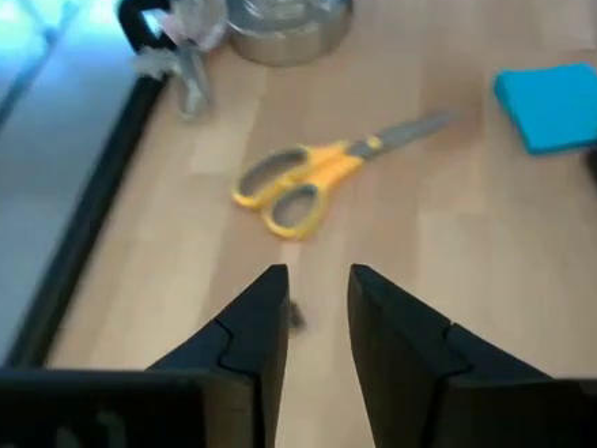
Query: I want to know the distance between the gripper fingertips and the yellow-handled scissors at column 308, row 181. Answer in millimetres. Roughly is fine. Tell me briefly.
Result: approx 230 mm
